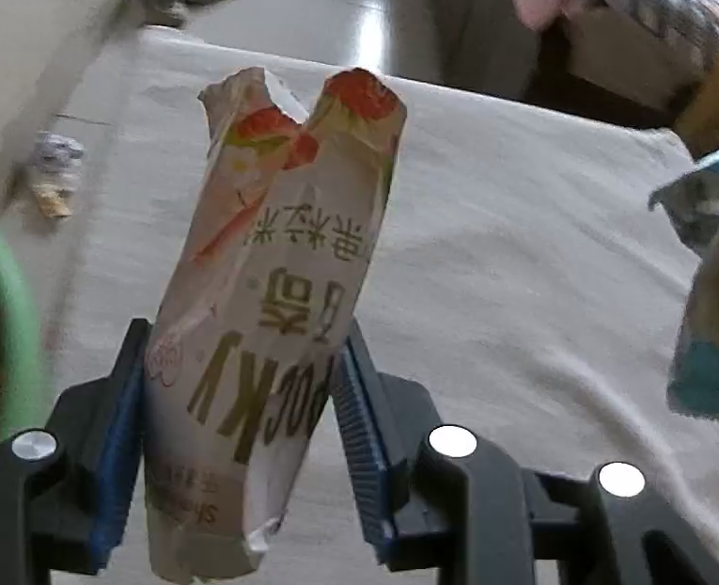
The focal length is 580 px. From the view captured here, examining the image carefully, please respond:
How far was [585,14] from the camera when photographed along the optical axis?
2.155 feet

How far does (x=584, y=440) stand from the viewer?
1.064ft

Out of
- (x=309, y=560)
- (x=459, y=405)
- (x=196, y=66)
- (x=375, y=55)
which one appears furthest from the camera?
(x=375, y=55)

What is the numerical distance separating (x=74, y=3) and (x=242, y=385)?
40.48 inches

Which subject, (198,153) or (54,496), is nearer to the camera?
(54,496)

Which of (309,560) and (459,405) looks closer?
(309,560)

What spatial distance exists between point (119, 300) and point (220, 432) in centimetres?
22.3

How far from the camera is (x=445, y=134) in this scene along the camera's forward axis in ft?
1.393

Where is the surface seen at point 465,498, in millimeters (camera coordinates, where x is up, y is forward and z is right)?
(-28, 75, 15)

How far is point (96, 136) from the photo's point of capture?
886mm

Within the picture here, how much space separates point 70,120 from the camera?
88.7 cm

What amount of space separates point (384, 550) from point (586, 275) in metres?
0.359

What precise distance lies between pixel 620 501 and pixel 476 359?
0.262 metres

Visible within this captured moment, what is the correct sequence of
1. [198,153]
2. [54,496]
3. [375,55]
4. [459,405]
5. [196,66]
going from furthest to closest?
[375,55], [196,66], [198,153], [459,405], [54,496]

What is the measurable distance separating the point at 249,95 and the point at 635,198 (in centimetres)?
43.5

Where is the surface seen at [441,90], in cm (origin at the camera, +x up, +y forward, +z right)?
(16.2, 45.3, 7.1)

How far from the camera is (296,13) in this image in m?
1.210

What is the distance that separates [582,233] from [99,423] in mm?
397

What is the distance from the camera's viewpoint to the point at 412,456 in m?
0.086

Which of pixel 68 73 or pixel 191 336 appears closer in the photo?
pixel 191 336

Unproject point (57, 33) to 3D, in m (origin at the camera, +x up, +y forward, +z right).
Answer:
(0.432, 0.809, -0.504)

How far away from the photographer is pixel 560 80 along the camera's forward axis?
2.460ft

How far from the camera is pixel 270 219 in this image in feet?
0.311
